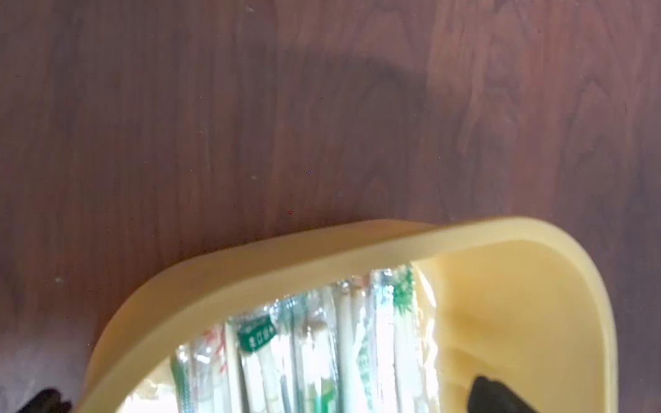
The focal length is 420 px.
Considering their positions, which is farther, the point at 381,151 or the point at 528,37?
the point at 528,37

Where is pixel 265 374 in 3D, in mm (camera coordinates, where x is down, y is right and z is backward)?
(53, -23, -150)

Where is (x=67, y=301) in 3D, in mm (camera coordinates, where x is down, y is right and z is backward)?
(27, -81, -124)

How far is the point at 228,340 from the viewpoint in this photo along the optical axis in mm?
143

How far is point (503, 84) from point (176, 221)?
0.519ft

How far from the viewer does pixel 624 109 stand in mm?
251

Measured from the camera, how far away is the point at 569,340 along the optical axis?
0.497ft

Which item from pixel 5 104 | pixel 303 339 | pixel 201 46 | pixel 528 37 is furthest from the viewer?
pixel 528 37

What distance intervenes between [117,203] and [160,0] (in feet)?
0.20

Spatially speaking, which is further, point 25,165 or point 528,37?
point 528,37

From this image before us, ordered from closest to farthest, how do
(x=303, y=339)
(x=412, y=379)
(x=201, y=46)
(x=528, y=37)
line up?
1. (x=201, y=46)
2. (x=303, y=339)
3. (x=412, y=379)
4. (x=528, y=37)

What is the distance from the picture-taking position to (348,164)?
168 millimetres

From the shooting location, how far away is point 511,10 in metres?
0.20

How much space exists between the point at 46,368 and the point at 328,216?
0.341 ft

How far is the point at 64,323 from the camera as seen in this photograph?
0.408 ft

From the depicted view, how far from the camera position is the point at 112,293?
13.0cm

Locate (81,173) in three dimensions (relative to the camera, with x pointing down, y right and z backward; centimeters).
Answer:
(-0.9, -7.6, -12.0)

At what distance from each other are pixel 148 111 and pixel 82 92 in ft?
0.07

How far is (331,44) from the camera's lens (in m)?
0.15

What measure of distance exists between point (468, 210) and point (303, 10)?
113 millimetres

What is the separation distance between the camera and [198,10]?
129 millimetres

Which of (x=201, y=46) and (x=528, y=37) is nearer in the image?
(x=201, y=46)

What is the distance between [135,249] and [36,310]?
0.03 meters
